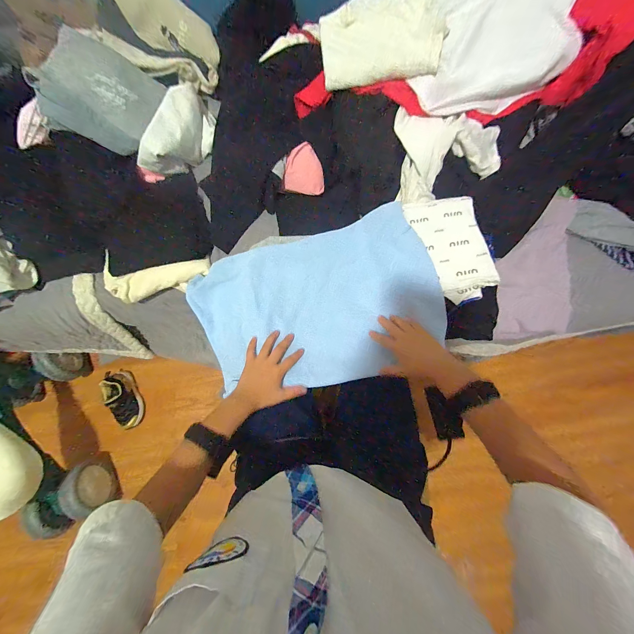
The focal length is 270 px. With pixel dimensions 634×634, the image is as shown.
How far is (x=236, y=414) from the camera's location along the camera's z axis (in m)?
0.400

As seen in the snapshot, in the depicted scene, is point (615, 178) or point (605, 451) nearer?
point (615, 178)

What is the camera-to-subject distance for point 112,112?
0.491 meters

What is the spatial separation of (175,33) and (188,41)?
2.5 centimetres

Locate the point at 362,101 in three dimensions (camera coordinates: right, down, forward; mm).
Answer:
(85, -401, 495)

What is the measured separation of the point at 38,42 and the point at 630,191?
1.240 meters

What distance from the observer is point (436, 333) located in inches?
17.89

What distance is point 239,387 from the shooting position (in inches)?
16.69

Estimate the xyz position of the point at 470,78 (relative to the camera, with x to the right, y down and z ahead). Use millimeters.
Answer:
(272, -423, 473)

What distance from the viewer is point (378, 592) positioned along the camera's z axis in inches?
7.08

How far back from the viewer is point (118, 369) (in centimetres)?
95.1

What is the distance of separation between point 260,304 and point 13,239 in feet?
1.700

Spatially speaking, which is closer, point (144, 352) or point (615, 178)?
point (615, 178)

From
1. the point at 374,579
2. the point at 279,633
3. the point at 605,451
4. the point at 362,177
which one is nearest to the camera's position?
the point at 279,633

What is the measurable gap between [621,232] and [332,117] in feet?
2.032

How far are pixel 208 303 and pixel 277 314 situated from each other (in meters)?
0.151

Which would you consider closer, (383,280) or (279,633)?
(279,633)

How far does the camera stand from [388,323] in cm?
46.4

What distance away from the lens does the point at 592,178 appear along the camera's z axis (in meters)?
0.526

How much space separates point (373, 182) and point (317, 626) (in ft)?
2.021

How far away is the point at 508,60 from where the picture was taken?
1.516 feet

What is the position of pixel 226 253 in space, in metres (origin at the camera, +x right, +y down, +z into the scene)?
(-0.196, -0.139, 0.579)

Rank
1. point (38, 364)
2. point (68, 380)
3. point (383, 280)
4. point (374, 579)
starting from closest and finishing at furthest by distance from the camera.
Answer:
point (374, 579), point (383, 280), point (38, 364), point (68, 380)
